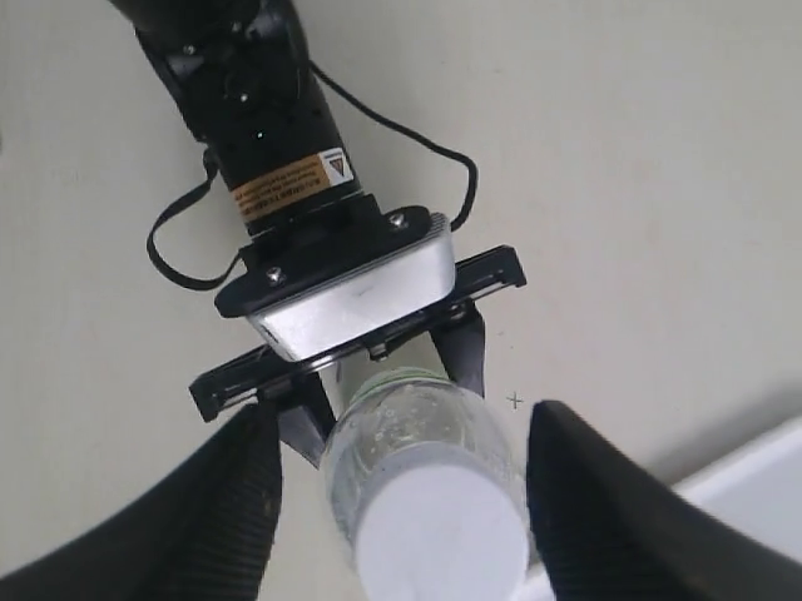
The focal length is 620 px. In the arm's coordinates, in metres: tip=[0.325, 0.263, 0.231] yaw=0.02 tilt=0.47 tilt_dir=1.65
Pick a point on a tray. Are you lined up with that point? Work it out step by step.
Tray: pixel (752, 488)
Where the gripper would land: (406, 417)
Offset right in the image ~ 0.208 m
Offset up in the image ~ -0.061 m
Image right, in the arm's axes = (cos(yaw), sin(yaw)) = (cos(0.02), sin(0.02)) = (1.000, 0.020)
Image up, in the arm's axes = (-sin(yaw), cos(yaw)) = (-0.020, 1.000)
Move = offset right * image right + offset up * image up = 0.208 * (1.000, 0.020) + (-0.061) * (-0.020, 1.000) = (0.209, -0.057) m
New position = tip + move = (0.325, 0.263) + (0.209, -0.057) = (0.534, 0.206) m
Distance to move = sqrt(0.209**2 + (-0.057)**2) = 0.217 m
Lined up (within 0.02 m)? 0.217 >= 0.02, so no
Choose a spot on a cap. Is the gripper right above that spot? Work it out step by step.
Cap: pixel (437, 532)
Where the gripper would land: (406, 417)
Offset right in the image ~ 0.008 m
Offset up in the image ~ -0.020 m
Image right, in the arm's axes = (cos(yaw), sin(yaw)) = (cos(0.02), sin(0.02)) = (1.000, 0.020)
Image up, in the arm's axes = (-sin(yaw), cos(yaw)) = (-0.020, 1.000)
Move = offset right * image right + offset up * image up = 0.008 * (1.000, 0.020) + (-0.020) * (-0.020, 1.000) = (0.008, -0.020) m
New position = tip + move = (0.325, 0.263) + (0.008, -0.020) = (0.333, 0.243) m
Distance to move = sqrt(0.008**2 + (-0.020)**2) = 0.022 m
Lined up (within 0.02 m)? 0.022 >= 0.02, so no
